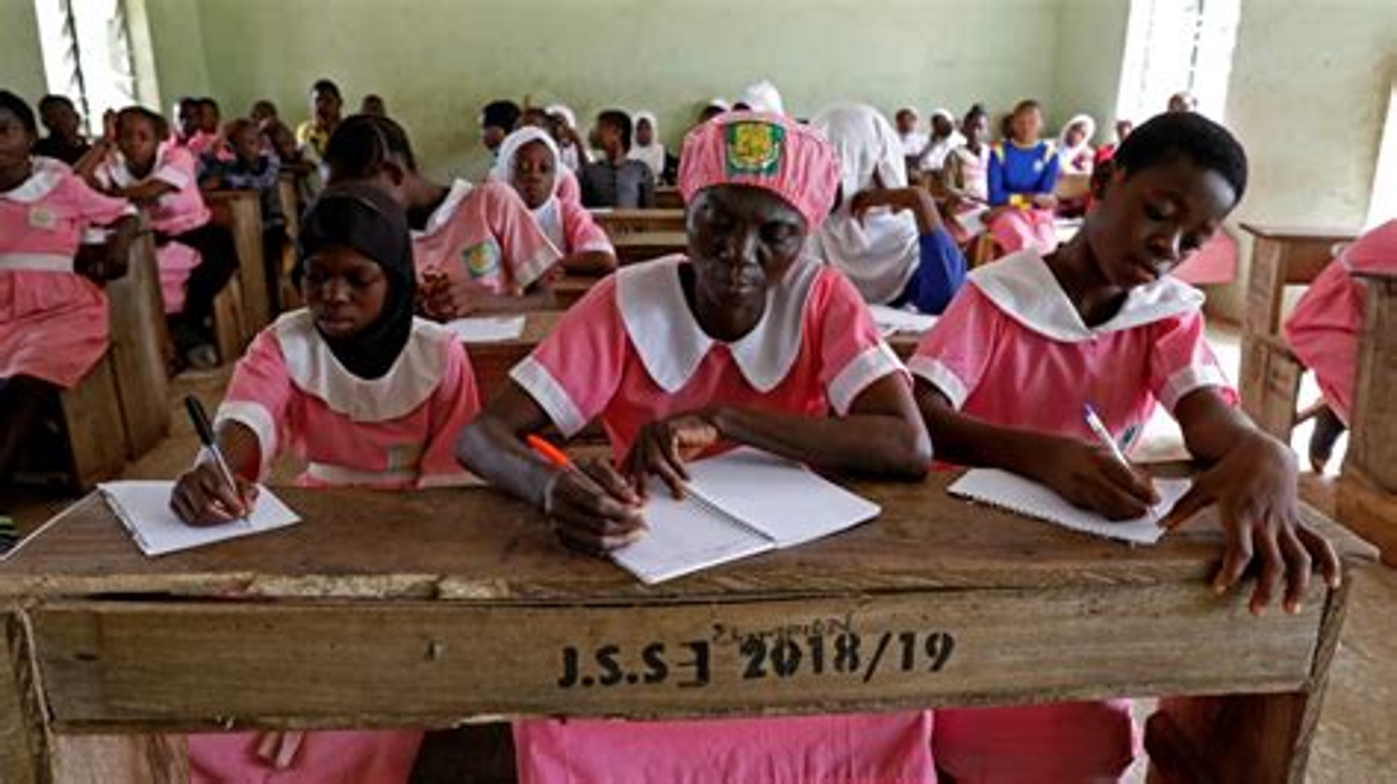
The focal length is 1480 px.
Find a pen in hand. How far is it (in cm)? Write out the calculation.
Location: (213, 452)
Edges: (187, 396), (249, 526)
Span in pixels = √((249 - 187)² + (526 - 396)²) = 144 px
Physical span ≈ 15.0 cm
Distance from the camera = focal length · physical span / span in pixels = 1480 · 15.0 / 144 = 154.2 cm
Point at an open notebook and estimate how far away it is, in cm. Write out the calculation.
Location: (738, 514)
Edges: (614, 552), (876, 505)
Span in pixels = √((876 - 614)² + (552 - 505)²) = 266 px
Physical span ≈ 27.5 cm
Distance from the camera = focal length · physical span / span in pixels = 1480 · 27.5 / 266 = 153.0 cm
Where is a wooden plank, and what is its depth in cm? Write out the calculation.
Location: (652, 655)
Edges: (42, 664), (1315, 638)
Span in pixels = √((1315 - 42)² + (664 - 638)²) = 1273 px
Physical span ≈ 123.4 cm
Distance from the camera = focal length · physical span / span in pixels = 1480 · 123.4 / 1273 = 143.5 cm
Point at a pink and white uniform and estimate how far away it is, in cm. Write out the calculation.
Location: (355, 405)
Edges: (228, 390), (470, 420)
Span in pixels = √((470 - 228)² + (420 - 390)²) = 244 px
Physical span ≈ 34.3 cm
Distance from the camera = focal length · physical span / span in pixels = 1480 · 34.3 / 244 = 208.0 cm
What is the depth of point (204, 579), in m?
1.406
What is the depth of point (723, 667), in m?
1.439
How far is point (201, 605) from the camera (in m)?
1.399
